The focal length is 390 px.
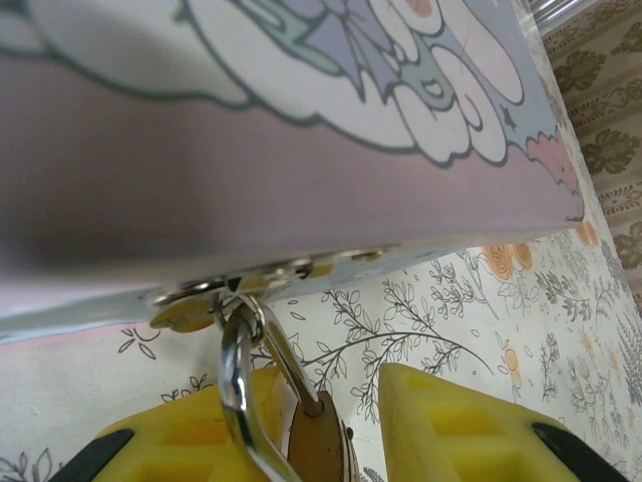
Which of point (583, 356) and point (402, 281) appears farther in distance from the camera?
point (583, 356)

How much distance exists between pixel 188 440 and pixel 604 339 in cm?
37.0

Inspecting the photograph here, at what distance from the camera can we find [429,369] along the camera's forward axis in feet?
0.511

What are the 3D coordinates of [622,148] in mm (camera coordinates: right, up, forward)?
(411, 129, 533)

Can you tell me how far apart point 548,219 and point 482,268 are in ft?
0.487

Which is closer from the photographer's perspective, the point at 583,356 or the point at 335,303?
the point at 335,303

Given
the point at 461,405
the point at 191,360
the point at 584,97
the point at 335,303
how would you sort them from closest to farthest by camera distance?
the point at 461,405, the point at 191,360, the point at 335,303, the point at 584,97

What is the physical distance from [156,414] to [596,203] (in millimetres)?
554

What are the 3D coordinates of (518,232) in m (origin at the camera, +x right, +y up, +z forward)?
(0.033, 0.002, 0.065)

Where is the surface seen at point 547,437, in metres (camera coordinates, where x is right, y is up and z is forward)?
(0.035, -0.030, 0.060)

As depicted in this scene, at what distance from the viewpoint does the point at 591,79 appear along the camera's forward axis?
1.883 ft

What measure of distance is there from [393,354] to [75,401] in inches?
3.99

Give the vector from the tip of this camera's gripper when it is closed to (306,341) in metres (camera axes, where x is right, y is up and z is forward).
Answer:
(-0.007, 0.004, 0.025)

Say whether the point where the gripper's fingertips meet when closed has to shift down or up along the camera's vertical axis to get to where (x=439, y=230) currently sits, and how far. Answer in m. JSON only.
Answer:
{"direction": "up", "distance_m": 0.036}

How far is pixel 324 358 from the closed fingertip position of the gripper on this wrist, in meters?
0.028

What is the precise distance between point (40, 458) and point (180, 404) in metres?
0.026

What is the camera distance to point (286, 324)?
0.381ft

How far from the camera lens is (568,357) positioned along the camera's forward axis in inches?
10.25

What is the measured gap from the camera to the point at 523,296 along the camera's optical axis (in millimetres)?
240

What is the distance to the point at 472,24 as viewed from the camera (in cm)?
7.7

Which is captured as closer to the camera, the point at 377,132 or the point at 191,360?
the point at 377,132

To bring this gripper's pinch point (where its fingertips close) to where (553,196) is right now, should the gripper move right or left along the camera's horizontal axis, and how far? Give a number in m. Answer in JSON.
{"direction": "right", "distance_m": 0.045}

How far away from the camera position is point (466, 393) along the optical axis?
0.074m

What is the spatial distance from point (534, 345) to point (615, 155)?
1.491 feet

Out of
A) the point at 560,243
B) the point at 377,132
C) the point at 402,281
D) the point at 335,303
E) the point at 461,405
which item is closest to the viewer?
the point at 377,132

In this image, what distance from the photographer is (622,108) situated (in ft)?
1.770

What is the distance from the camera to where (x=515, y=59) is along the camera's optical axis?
0.091m
